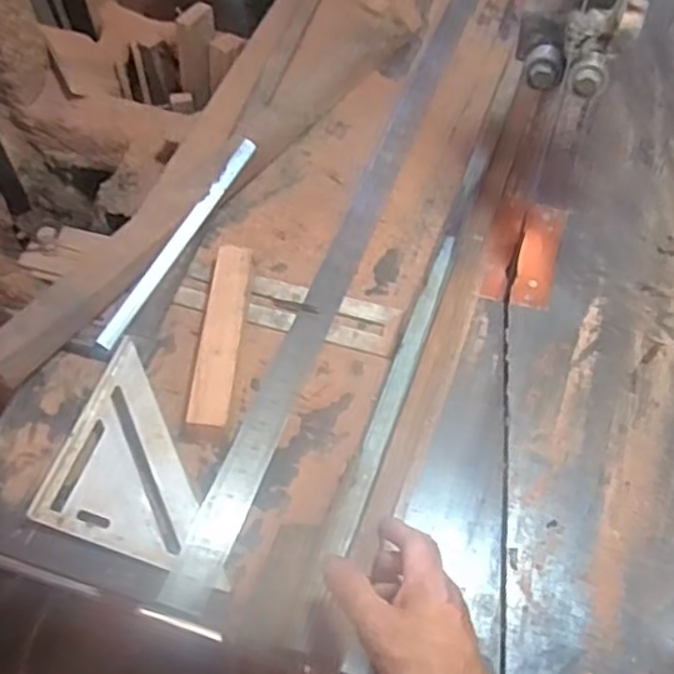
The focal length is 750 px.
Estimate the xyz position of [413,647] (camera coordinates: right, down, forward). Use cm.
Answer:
(4.8, 19.4, 46.7)

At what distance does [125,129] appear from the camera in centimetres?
104.9

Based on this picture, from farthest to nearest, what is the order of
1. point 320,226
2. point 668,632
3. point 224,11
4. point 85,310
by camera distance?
point 224,11, point 320,226, point 85,310, point 668,632

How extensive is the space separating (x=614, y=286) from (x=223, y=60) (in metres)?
0.652

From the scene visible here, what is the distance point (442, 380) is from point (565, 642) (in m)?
0.248

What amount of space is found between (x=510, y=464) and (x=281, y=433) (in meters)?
0.210

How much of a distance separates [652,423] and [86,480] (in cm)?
51.7

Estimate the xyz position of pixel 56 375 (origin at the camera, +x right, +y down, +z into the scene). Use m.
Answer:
(-0.278, 0.039, 0.736)

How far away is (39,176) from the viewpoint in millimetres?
1156

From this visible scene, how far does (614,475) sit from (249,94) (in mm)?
646

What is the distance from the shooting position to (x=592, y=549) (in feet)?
2.067

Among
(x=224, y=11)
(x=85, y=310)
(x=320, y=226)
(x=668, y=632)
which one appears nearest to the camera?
(x=668, y=632)

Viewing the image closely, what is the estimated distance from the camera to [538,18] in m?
0.642

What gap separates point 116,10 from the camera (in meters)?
1.145

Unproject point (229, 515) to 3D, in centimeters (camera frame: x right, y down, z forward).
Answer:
(-9.3, 15.4, 63.9)

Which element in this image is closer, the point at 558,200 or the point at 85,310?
the point at 85,310

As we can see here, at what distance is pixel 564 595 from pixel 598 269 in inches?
13.89

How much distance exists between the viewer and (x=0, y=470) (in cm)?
67.9

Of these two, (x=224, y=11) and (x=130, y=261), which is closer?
(x=130, y=261)

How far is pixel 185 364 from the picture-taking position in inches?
29.41

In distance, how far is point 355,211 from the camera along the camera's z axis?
0.859 meters

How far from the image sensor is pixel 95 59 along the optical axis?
43.50 inches

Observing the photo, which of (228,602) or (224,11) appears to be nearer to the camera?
(228,602)
